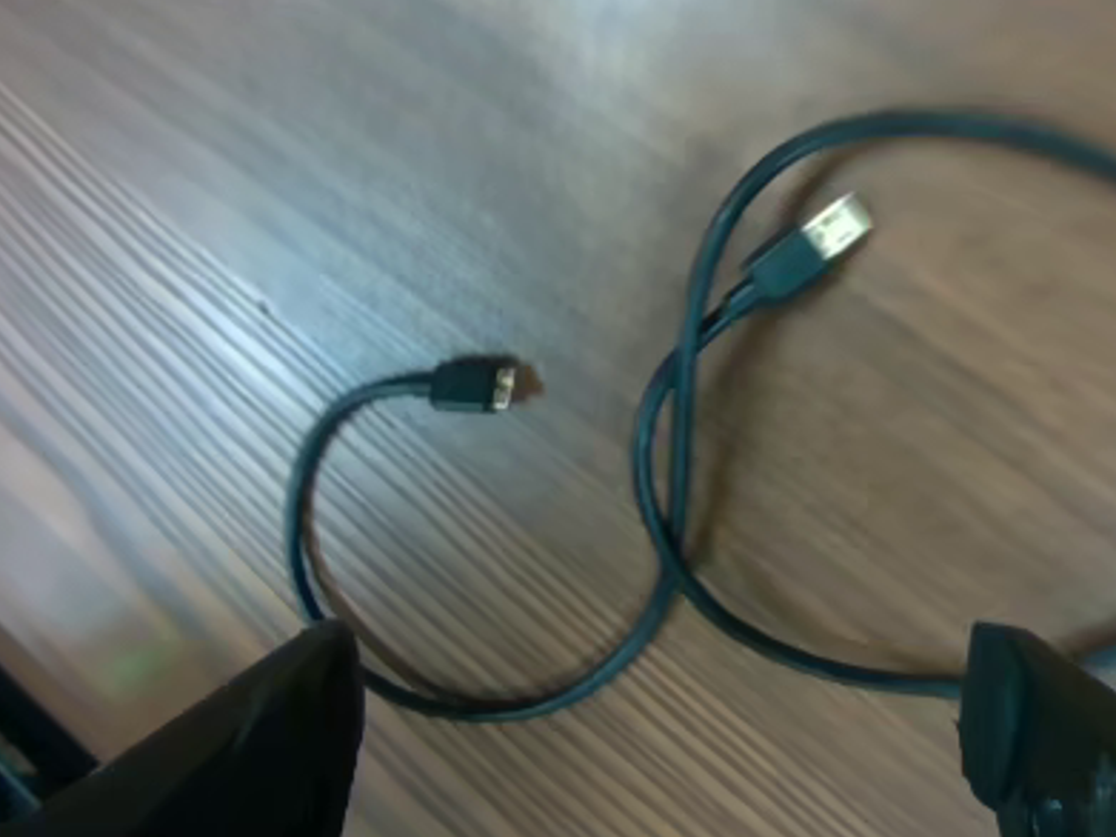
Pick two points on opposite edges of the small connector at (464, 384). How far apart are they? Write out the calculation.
Actual span: about 2.6 cm
Opposite edges: (432, 384), (515, 384)
Apparent span = 515 - 432 = 83 px
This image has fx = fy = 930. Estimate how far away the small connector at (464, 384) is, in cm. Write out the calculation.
Depth = focal length * actual span / apparent span = 930 * 2.6 / 83 = 29.1 cm
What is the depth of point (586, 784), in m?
0.299
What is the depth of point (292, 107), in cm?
28.9
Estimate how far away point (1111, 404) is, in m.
0.224
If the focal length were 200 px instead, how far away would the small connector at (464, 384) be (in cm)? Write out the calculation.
Depth = focal length * actual span / apparent span = 200 * 2.6 / 83 = 6.3 cm
